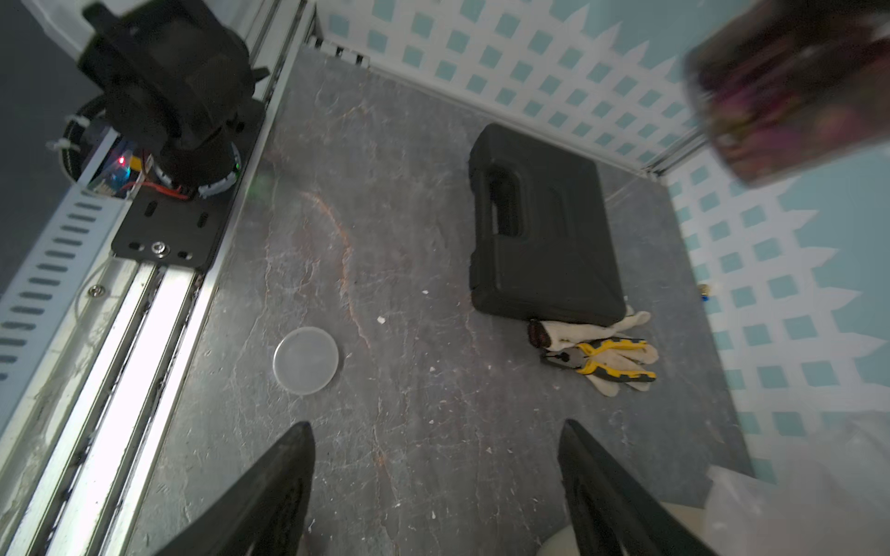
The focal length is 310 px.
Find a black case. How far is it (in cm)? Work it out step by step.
Pixel: (543, 230)
Edges: (547, 143), (548, 320)
Size in pixels = √((548 − 547)² + (320 − 143)²) = 177 px
Physical size ≈ 23.0 cm
Distance = focal length × physical size ÷ size in pixels = 310 × 23.0 ÷ 177 = 40.3 cm
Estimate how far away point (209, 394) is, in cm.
25.5
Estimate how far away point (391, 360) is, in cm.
31.8
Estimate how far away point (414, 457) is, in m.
0.293
